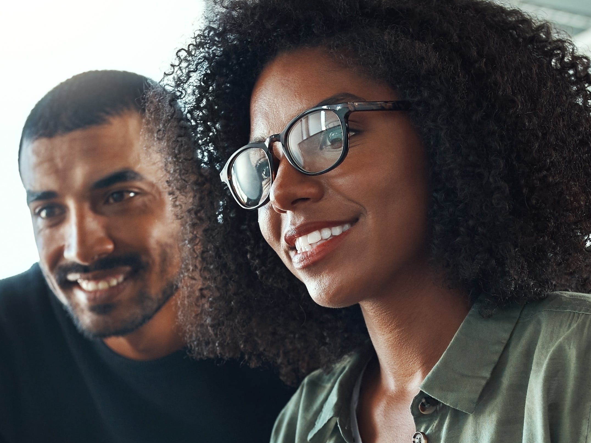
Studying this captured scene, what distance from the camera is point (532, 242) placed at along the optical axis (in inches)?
44.8

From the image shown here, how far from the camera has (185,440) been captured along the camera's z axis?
60.1 inches

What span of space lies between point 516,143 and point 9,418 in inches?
35.5

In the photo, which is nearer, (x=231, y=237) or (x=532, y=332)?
(x=532, y=332)

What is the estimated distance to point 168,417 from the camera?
1544mm

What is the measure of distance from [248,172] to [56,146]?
563mm

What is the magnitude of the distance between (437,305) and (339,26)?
0.35 m

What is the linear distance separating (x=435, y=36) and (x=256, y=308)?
1.48ft

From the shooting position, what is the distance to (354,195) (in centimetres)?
109

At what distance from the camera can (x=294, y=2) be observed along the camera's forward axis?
124cm

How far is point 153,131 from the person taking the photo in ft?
5.11

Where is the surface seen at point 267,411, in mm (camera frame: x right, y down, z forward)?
(-44, 295, 1530)

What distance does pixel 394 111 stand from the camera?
1.13 meters

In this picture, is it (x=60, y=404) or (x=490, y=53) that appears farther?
(x=60, y=404)

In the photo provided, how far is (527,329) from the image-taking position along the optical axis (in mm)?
1073

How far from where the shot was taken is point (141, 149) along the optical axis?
1573 mm

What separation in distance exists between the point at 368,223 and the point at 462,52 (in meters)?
0.25

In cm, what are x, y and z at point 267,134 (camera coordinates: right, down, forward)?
(-3, -10, 117)

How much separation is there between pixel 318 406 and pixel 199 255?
12.2 inches

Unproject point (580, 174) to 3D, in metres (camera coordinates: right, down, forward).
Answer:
(0.33, -0.05, 1.19)

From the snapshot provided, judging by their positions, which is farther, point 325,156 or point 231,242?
point 231,242
